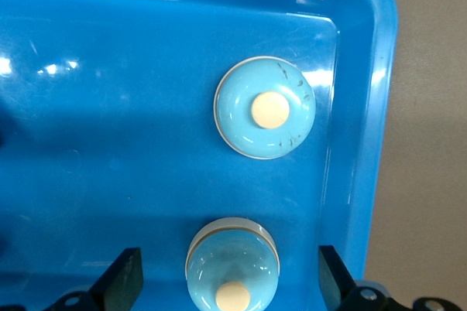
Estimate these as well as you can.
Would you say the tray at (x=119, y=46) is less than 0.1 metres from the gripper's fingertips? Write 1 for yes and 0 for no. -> 0
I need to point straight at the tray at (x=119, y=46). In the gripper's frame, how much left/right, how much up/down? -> left by 0.072 metres / up by 0.117 metres
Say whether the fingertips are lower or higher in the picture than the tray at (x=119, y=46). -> lower
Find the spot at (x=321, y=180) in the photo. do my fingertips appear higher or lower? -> lower
